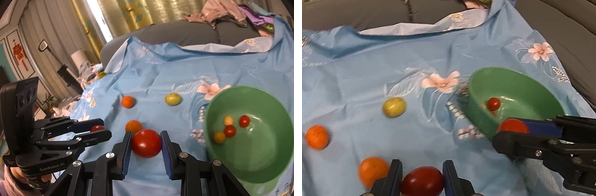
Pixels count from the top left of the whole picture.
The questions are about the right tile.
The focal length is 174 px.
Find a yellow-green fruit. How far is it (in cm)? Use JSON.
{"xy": [394, 106], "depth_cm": 31.0}
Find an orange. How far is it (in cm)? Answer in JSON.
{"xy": [373, 170], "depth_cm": 21.0}
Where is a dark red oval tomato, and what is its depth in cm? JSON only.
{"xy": [422, 185], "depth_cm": 10.3}
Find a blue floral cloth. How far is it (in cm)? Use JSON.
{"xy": [344, 84], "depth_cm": 37.0}
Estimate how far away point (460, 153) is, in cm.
27.3
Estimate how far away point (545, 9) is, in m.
0.614
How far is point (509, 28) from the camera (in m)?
0.654
